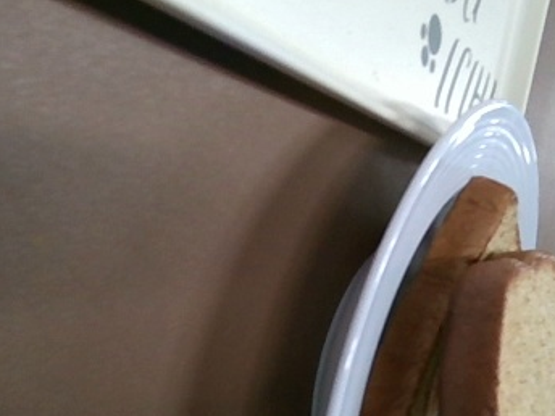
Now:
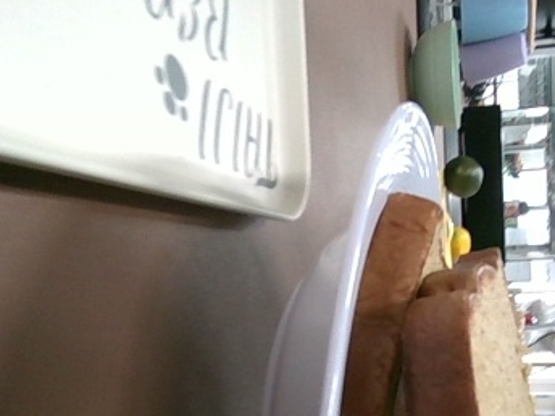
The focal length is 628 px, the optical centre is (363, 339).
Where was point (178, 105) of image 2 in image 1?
[430, 58]
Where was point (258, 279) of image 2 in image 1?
hidden
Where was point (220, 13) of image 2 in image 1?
out of view
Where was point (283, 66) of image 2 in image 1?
[520, 33]
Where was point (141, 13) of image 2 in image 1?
out of view
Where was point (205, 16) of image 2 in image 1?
out of view
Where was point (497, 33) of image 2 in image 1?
out of view
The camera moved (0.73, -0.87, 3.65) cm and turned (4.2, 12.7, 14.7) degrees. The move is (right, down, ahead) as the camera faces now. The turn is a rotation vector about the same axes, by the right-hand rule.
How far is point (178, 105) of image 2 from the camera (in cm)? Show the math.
Same point in image 1: (430, 58)
Lens distortion: small
With the camera's turn undone = (430, 58) rotated by (-4.2, -12.7, -14.7) degrees = (225, 118)
Parallax in x = 225 − 178 = 47 px
Pixels from centre = 225 − 363 = -138 px
Depth = (focal length × move right − pixels from centre × move ahead) / parallax = (628 × 0.73 − (-138) × 3.65) / 47 = (458.44 − (-503.7)) / 47 = 962.14 / 47 = 20.5 cm
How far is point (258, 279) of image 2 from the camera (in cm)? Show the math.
Same point in image 1: hidden, so can't triangulate
Depth ≈ 26.2 cm
